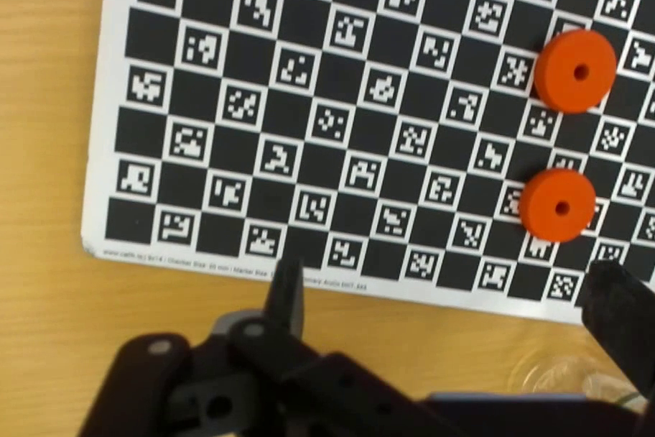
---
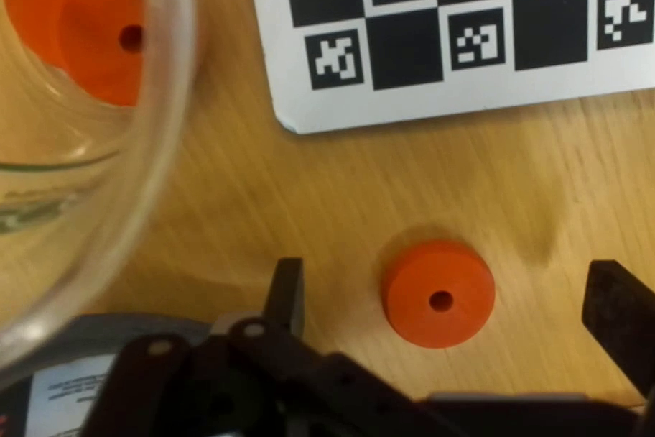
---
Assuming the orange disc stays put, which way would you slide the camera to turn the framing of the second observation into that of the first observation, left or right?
left

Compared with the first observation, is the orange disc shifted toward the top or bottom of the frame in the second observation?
bottom

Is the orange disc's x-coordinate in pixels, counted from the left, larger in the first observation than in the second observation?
yes

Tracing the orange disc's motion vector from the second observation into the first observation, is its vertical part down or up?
up

